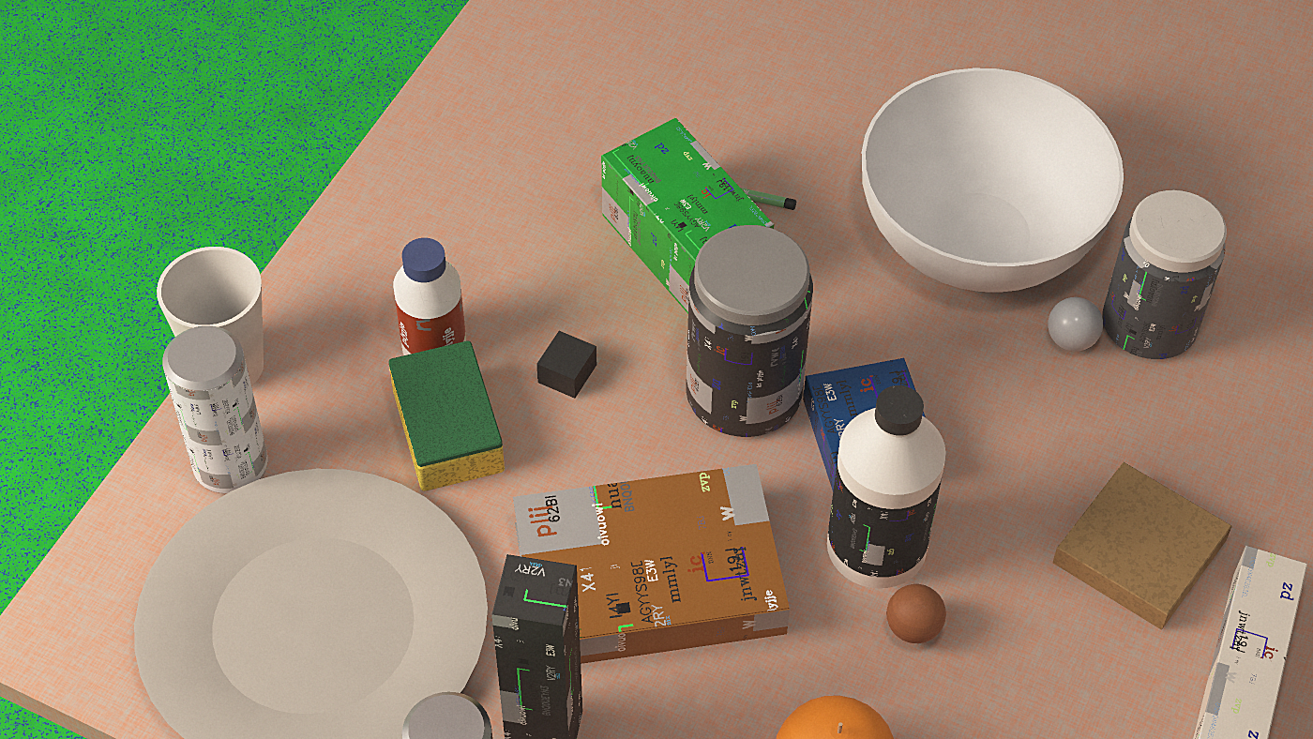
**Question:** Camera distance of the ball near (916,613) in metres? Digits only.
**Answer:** 1.50

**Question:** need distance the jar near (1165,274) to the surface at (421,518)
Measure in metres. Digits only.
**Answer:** 0.55

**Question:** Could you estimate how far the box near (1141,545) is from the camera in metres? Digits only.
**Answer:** 1.55

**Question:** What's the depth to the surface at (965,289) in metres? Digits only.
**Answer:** 1.67

